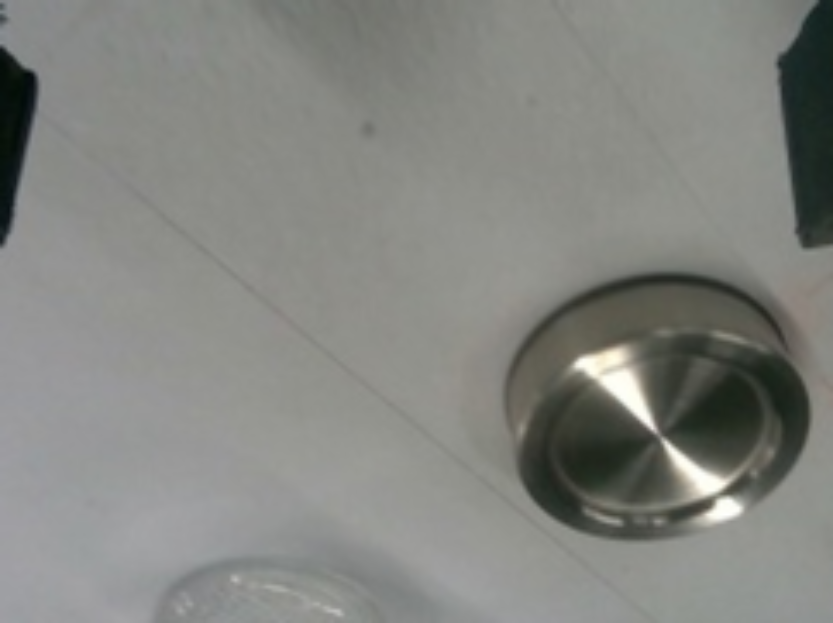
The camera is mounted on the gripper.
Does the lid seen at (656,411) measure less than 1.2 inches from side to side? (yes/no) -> no
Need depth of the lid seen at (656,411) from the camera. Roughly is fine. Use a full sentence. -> The distance from the camera to the lid seen at (656,411) is 7 inches.
